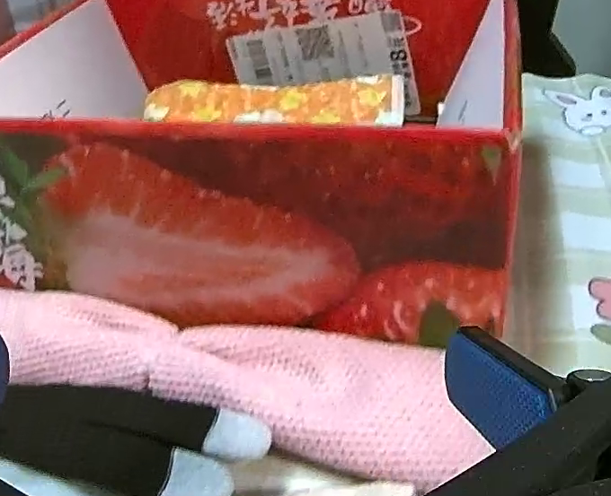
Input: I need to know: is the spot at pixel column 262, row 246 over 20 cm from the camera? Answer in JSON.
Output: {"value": true}
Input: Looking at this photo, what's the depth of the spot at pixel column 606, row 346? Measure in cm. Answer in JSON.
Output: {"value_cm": 29.7}
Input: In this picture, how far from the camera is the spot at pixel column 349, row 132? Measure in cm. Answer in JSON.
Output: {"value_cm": 23.2}
